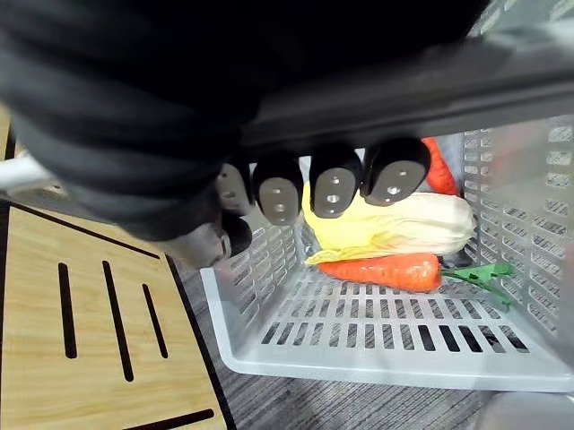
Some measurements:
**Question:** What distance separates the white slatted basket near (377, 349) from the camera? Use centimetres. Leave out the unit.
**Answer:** 23.3

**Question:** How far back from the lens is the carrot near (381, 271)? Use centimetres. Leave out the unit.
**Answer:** 30.5

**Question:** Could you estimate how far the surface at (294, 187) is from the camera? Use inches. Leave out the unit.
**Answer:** 3.5

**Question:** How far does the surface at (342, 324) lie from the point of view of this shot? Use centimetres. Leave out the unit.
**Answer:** 26.8

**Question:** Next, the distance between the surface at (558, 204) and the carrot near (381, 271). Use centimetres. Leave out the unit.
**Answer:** 15.7

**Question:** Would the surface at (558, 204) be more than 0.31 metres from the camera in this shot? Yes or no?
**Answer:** No

